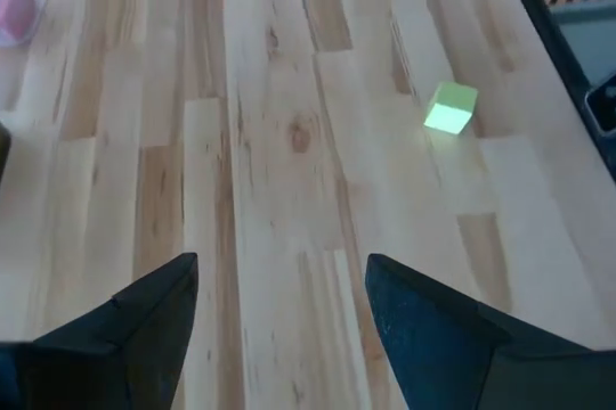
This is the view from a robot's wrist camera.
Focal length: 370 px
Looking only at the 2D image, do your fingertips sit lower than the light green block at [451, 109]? Yes.
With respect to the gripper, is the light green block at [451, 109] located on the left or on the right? Right.
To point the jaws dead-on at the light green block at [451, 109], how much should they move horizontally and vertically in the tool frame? Right: 6.0 inches, up: 1.1 inches.
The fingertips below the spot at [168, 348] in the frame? No.
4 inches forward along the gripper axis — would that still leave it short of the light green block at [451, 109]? Yes.
